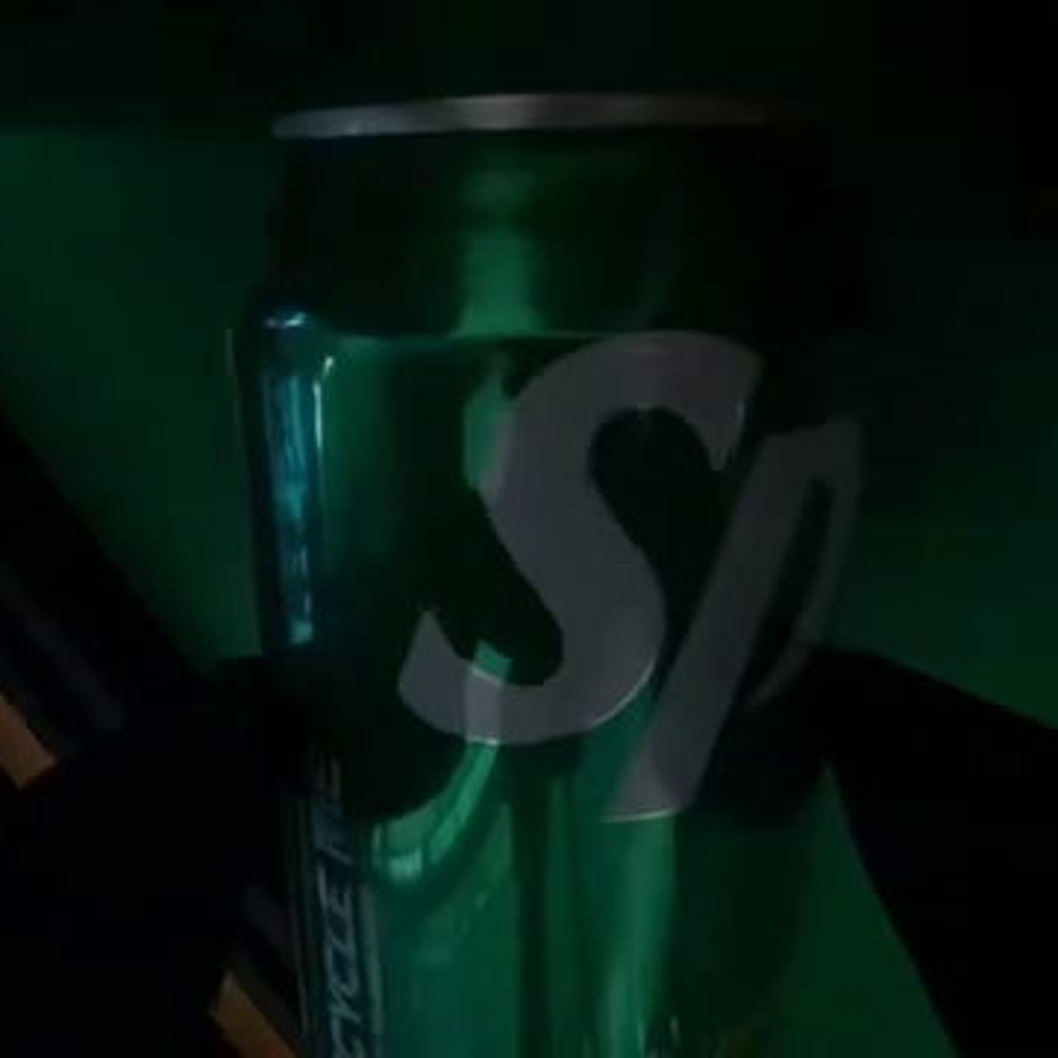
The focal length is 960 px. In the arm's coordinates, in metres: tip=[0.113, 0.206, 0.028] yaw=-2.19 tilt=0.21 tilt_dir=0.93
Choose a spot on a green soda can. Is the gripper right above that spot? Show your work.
Green soda can: at (536, 559)
Spot straight below the gripper: (544, 703)
Gap right in the picture: about 0.001 m
Gap up in the picture: about 0.026 m
Picture right, in the arm's axes = (cos(yaw), sin(yaw)) = (cos(-2.19), sin(-2.19)) = (-0.580, -0.814)
Picture up, in the arm's axes = (-sin(yaw), cos(yaw)) = (0.814, -0.580)
Move = gap right * picture right + gap up * picture up = 0.001 * (-0.580, -0.814) + 0.026 * (0.814, -0.580) = (0.021, -0.016) m
Target = tip + move = (0.113, 0.206) + (0.021, -0.016) = (0.134, 0.190) m
Length of the move = sqrt(0.021^2 + (-0.016)^2) = 0.026 m
Lined up (within 0.02 m)? 0.026 >= 0.02, so no
